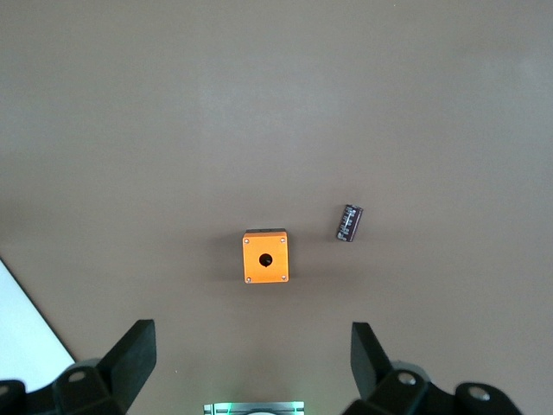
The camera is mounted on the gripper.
- lens-to-orange cube at pixel <266, 258> distance (cm): 55.0
- lens-to-surface at <333, 333> distance (cm): 63.0
- lens-to-surface at <67, 360> distance (cm): 62.2
- lens-to-surface at <314, 138> distance (cm): 57.2
- lens-to-surface at <319, 21> distance (cm): 54.2
- lens-to-surface at <291, 358> distance (cm): 63.7
- range the orange cube at pixel <266, 258> to the surface at <291, 358> (cm): 22.7
